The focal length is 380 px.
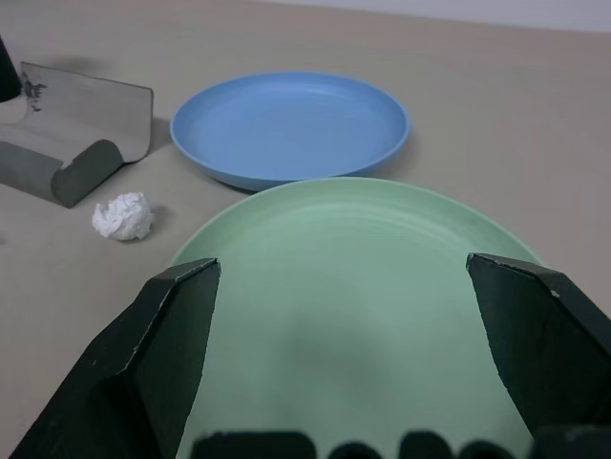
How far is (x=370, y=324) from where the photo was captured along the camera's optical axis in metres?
0.188

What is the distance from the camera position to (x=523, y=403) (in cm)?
7.7

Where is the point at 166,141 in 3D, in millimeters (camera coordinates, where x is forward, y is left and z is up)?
(320, 114, 75)

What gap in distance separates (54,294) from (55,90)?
0.716 ft

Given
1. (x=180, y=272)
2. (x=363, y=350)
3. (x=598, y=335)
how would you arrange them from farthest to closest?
1. (x=363, y=350)
2. (x=180, y=272)
3. (x=598, y=335)

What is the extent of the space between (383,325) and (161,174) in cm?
19.7

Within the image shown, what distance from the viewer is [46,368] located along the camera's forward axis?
174 millimetres

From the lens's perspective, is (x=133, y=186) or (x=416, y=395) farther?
(x=133, y=186)

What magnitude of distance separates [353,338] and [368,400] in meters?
0.030

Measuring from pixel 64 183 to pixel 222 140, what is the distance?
12.1 centimetres

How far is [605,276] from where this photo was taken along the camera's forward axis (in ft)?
0.708

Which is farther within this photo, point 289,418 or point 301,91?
point 301,91

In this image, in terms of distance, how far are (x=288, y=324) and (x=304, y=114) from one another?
228mm

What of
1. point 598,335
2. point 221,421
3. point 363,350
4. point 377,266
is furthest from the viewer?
point 377,266

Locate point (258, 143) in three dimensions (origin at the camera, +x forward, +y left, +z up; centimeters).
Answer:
(31.5, 3.5, 7.1)

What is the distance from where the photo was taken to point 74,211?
25.4 cm

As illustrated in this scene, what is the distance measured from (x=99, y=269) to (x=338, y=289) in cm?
13.7

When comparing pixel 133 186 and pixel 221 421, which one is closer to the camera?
pixel 221 421

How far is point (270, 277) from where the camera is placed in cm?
21.1

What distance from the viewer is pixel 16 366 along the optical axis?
0.175 m

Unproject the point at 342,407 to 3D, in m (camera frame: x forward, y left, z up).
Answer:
(0.158, -0.018, -0.075)

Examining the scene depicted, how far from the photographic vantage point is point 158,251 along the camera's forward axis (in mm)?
227

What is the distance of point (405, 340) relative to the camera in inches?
7.12
